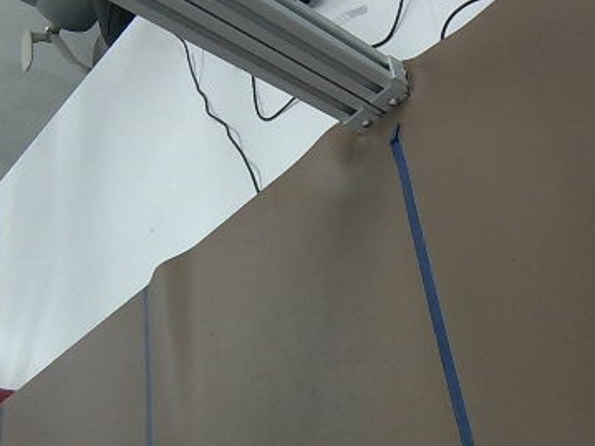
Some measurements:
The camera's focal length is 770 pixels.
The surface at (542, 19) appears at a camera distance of 0.56 m.
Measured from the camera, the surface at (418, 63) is 0.64 m away.
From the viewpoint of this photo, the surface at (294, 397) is 0.65 m away.
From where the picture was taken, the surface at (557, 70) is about 0.53 m away.
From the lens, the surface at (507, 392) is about 0.49 m away.
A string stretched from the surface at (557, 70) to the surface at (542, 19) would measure 0.05 m.
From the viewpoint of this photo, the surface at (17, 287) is 1.53 m away.
